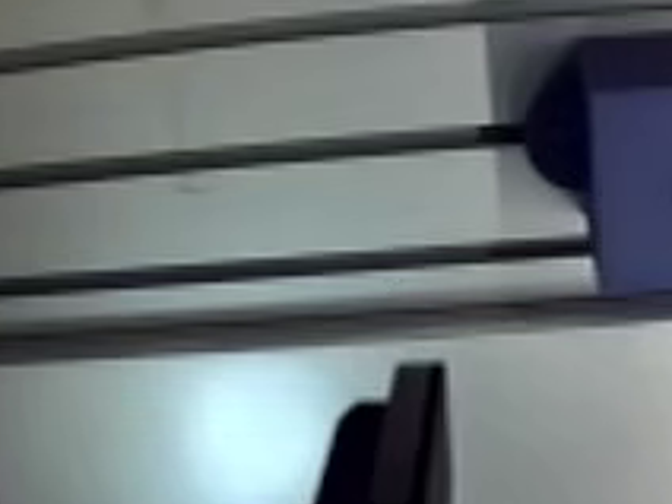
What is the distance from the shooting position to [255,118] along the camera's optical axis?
1.570 ft

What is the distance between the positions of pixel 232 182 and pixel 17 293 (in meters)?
0.12

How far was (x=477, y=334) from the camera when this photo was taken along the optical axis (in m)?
0.50

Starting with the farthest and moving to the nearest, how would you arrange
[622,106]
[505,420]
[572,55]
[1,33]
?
1. [505,420]
2. [1,33]
3. [572,55]
4. [622,106]

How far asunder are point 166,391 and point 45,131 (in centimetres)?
12.3

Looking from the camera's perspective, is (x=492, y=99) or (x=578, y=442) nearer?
(x=492, y=99)

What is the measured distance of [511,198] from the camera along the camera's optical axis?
0.48 meters

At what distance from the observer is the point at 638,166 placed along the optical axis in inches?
15.60

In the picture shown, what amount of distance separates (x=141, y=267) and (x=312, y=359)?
0.08m

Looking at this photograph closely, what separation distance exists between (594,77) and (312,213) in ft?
0.46

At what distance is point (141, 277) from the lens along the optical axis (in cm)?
52.0

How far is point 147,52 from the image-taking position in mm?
476

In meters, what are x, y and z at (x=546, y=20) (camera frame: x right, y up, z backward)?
(0.078, 0.087, -0.448)

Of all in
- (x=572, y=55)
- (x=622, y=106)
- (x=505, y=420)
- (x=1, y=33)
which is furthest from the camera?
(x=505, y=420)

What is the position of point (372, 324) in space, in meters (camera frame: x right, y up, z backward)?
(0.015, -0.030, -0.507)

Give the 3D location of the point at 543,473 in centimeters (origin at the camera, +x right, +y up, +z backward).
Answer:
(9.0, -9.8, -52.5)

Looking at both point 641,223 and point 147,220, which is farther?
point 147,220

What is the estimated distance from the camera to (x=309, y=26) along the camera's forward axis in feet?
1.53

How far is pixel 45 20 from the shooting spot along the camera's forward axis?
0.47 m

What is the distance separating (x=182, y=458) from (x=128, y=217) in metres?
0.11

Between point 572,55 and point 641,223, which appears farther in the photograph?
point 572,55

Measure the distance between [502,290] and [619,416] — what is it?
7.6 cm

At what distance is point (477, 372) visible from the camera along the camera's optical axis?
1.663 feet
